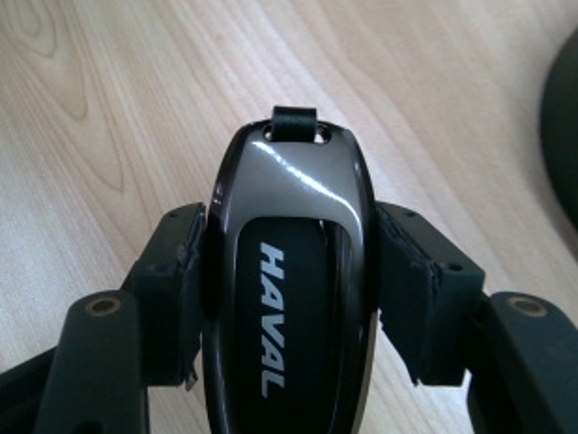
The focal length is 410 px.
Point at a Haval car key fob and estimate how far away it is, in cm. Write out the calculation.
Location: (289, 292)
Endpoints: (204, 270), (373, 270)
Apparent span = 373 - 204 = 169 px
Real span ≈ 3.4 cm
Distance = focal length * real span / apparent span = 410 * 3.4 / 169 = 8.2 cm
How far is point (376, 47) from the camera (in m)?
0.190
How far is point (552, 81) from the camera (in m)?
0.179
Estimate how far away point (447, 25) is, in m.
0.190
